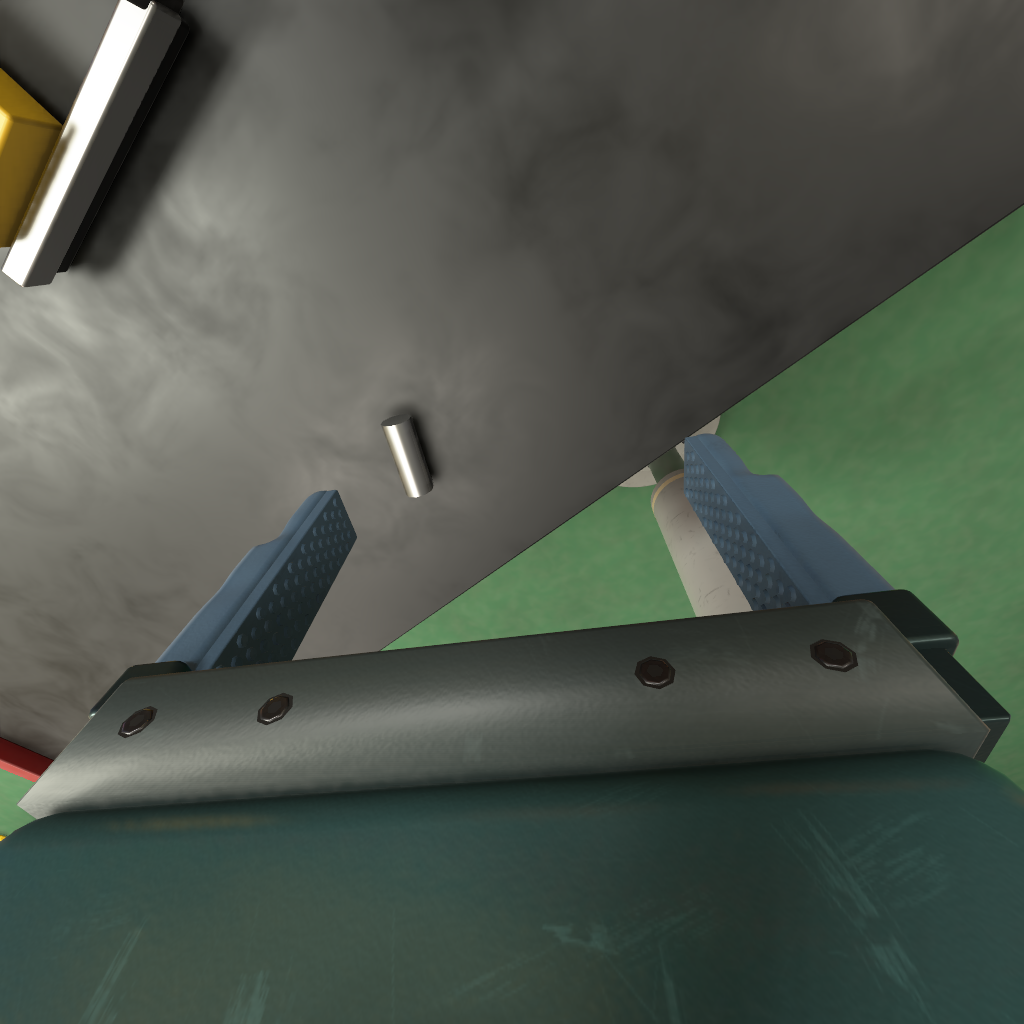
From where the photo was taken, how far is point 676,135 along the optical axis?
0.226 metres

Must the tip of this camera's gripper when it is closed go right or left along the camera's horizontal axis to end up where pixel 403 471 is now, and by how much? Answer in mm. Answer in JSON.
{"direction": "left", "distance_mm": 71}

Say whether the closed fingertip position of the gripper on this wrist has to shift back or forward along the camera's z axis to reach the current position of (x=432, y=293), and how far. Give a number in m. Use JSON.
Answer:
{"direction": "forward", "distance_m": 0.115}

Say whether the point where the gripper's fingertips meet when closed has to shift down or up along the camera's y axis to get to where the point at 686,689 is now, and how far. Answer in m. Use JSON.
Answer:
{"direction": "down", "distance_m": 0.028}

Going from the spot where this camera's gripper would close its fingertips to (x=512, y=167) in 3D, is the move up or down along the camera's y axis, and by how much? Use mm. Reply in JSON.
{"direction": "up", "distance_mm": 167}

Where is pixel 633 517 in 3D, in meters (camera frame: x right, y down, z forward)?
(0.352, 0.016, 1.350)

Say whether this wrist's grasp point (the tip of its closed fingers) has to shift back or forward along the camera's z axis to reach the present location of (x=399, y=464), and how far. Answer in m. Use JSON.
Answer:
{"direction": "forward", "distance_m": 0.153}

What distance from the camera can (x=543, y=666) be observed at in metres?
0.061

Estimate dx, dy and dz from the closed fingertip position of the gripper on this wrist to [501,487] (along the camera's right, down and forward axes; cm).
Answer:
(-0.7, -1.1, 18.1)

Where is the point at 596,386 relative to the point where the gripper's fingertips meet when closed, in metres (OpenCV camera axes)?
(0.054, -0.072, 0.140)

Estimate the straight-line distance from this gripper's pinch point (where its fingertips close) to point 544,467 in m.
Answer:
0.174

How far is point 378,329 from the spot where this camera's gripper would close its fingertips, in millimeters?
181

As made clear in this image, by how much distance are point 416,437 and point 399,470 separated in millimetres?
25

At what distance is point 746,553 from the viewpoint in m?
0.102

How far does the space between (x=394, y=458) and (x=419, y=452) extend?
17 mm

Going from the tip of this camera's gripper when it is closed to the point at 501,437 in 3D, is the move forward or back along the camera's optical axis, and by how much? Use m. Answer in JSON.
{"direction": "forward", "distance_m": 0.160}

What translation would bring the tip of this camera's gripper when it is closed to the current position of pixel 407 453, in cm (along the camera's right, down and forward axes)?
(-6.7, -3.1, 14.9)

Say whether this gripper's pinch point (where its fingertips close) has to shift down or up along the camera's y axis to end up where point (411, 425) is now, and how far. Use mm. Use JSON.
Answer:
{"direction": "up", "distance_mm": 48}

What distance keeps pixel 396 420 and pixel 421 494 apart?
5.2cm

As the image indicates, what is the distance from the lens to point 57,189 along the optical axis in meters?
0.221
